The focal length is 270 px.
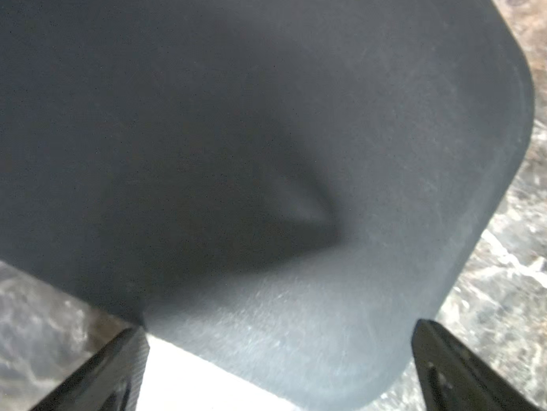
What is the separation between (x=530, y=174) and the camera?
0.159m

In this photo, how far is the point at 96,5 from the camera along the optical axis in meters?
0.083

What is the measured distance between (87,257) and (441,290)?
169 millimetres

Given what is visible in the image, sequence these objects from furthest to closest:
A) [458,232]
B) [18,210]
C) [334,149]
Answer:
[458,232]
[334,149]
[18,210]

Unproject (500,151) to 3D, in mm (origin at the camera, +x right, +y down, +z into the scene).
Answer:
(127, -29, 148)

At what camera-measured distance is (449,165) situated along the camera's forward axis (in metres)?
0.138

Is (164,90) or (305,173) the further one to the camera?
(305,173)

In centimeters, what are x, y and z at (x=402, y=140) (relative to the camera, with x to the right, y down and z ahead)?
(6.2, -3.0, 12.6)

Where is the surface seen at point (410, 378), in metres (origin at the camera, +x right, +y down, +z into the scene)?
(0.075, 0.088, 0.152)

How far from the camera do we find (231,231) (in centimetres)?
10.8

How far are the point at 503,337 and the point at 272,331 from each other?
15.7 cm

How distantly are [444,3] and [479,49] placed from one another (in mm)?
31

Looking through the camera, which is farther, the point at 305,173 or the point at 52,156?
the point at 305,173

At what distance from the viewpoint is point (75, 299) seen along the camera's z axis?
0.095 meters

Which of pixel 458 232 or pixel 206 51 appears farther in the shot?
pixel 458 232

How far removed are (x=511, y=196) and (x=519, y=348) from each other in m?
0.097

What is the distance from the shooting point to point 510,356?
17.8cm

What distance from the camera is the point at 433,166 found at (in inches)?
5.29

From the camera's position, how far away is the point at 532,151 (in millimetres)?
156

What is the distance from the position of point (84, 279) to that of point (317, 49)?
0.394 feet

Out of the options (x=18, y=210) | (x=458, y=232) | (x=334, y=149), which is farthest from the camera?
(x=458, y=232)

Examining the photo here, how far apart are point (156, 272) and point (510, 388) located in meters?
0.108

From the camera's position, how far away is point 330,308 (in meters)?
0.128
